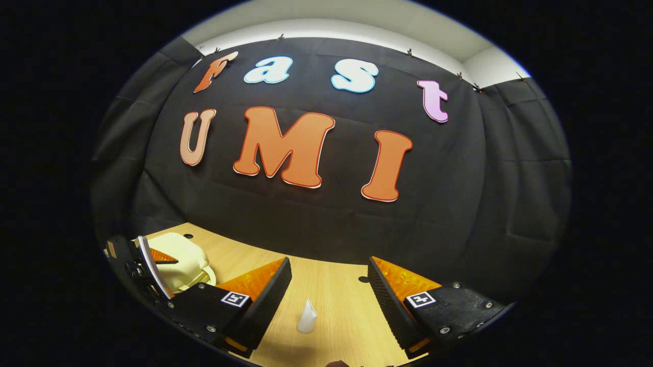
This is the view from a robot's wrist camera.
The table at pixel column 337, row 306 is it farther from camera than pixel column 447, row 142?

no

Pixel column 251, row 222 — depth, in centimeters? Number only.

62.5

Distance of pixel column 428, row 236 relative to the table at pixel column 337, row 306, in centimeters? Number only.

53.0

Less than 90 centimetres from the camera: is that where pixel column 251, row 162 is?

yes

Tell me how far it is between pixel column 388, row 234 and pixel column 352, row 177. In centimeters, please. Number only.

32.2

If I'm looking through this camera, how far away is pixel column 428, row 236, in centimeters? Number only.

63.4

Give the 3D distance separating pixel column 447, row 142 and pixel column 251, row 222. In centimeters, please. Number only.

95.8

Taking depth into account, what's the distance between pixel column 251, row 162 and pixel column 382, row 107, in centimeters? Number only.

56.4

